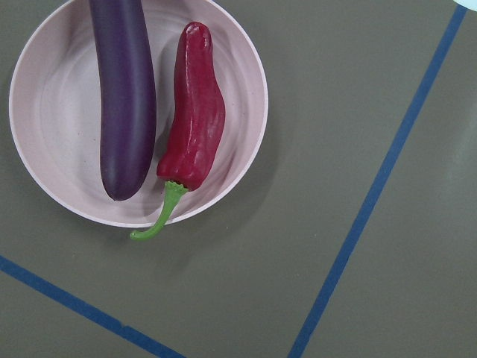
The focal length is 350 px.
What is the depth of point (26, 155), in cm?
26.0
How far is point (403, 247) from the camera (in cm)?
29.4
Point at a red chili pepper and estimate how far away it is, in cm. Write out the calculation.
Location: (195, 112)
Opposite edges: (166, 221), (212, 41)
Size in the image = sqrt((212 - 166)^2 + (221 - 41)^2) = 186 px
Physical size: about 14.8 cm
Depth = focal length * physical size / size in the image = 350 * 14.8 / 186 = 27.8 cm
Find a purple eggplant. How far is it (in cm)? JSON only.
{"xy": [123, 97], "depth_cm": 24.9}
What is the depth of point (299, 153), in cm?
29.9
